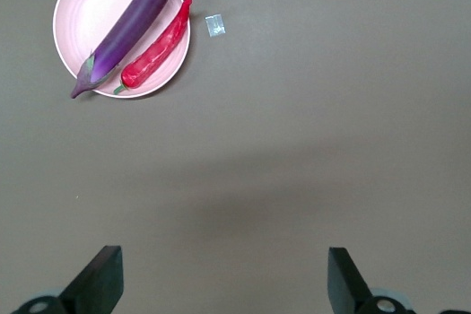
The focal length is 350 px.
Q1. If you want to line up with the purple eggplant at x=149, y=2, is it a left or a right move? Reply in plain English.
A1. Should be left.

Q2. Exercise: find the lateral displacement from the fingertips to the red chili pepper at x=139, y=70. Reply in plain English.
A2. Should be 14.9 centimeters left.

Q3. Work out whether, in its camera frame, the gripper shifts up or down to point straight at the purple eggplant. Reply in plain English.
A3. In the picture, up.

